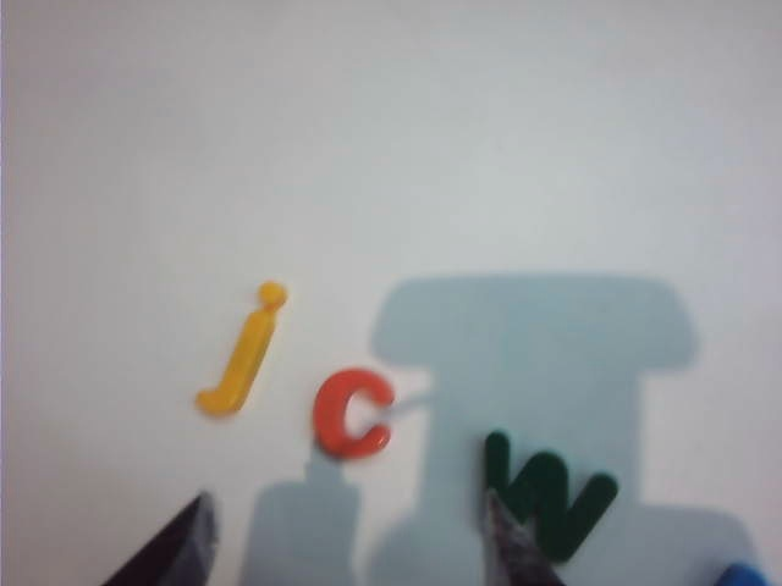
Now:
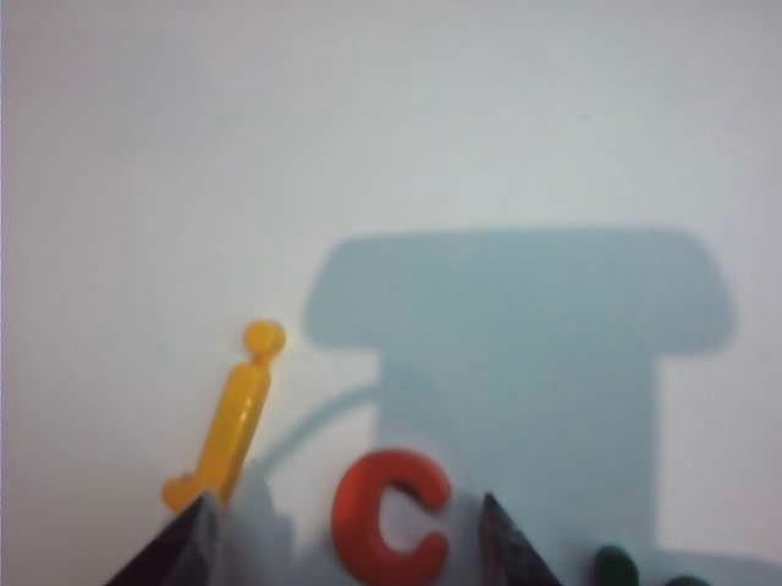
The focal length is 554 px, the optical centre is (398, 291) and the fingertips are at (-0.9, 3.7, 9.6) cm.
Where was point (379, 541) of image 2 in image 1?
[343, 428]
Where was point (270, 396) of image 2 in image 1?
[275, 335]
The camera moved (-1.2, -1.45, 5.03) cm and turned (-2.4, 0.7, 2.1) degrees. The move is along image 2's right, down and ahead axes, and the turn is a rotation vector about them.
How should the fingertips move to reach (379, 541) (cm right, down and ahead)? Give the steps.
In image 1: (343, 428)
Lens distortion: small
With the camera's turn undone = (343, 428) rotated by (2.4, -0.7, -2.1) degrees = (341, 406)
Shift in y = 406 - 541 = -135 px
Pixels from centre = 406 - 291 = 115 px
Depth = (focal length * move down - pixels from centre * move ahead) / shift = (554 * (-1.45) - 115 * 5.03) / (-135) = (-803.3 - 578.45) / (-135) = -1381.75 / (-135) = 10.2 cm
Right of the camera = (x - centre x) * depth / focal length = (379 - 398) * 10.2 / 554 = -0.3 cm
Down from the camera = (y - centre y) * depth / focal length = (541 - 291) * 10.2 / 554 = 4.6 cm
Offset = (right, down, depth) - fingertips = (-0.3, 4.6, 10.2) - (-0.9, 3.7, 9.6) = (0.6, 0.9, 0.6) cm
Between the fingers? maybe
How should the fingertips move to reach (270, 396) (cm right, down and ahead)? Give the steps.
In image 1: (275, 335)
Lens distortion: small
With the camera's turn undone = (275, 335) rotated by (2.4, -0.7, -2.1) degrees = (269, 316)
Shift in y = 316 - 396 = -80 px
Pixels from centre = 316 - 291 = 25 px
Depth = (focal length * move down - pixels from centre * move ahead) / shift = (554 * (-1.45) - 25 * 5.03) / (-80) = (-803.3 - 125.75) / (-80) = -929.05 / (-80) = 11.6 cm
Right of the camera = (x - centre x) * depth / focal length = (270 - 398) * 11.6 / 554 = -2.7 cm
Down from the camera = (y - centre y) * depth / focal length = (396 - 291) * 11.6 / 554 = 2.2 cm
Offset = (right, down, depth) - fingertips = (-2.7, 2.2, 11.6) - (-0.9, 3.7, 9.6) = (-1.8, -1.5, 2.0) cm
Between the fingers? no
